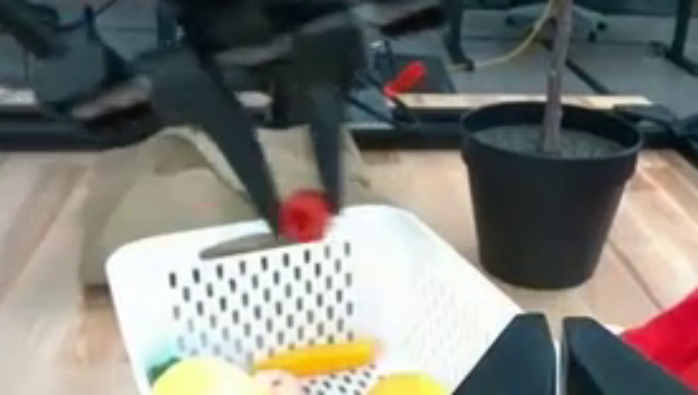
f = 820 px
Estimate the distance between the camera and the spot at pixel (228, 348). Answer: Close to 17.6 in.
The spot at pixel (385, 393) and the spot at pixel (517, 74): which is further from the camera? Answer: The spot at pixel (517, 74), I'd say.
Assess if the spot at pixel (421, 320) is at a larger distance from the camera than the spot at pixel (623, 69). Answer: Nope
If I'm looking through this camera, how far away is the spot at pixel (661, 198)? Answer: Looks like 27.0 in.
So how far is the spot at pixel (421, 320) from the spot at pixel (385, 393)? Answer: 2.6 in or so.
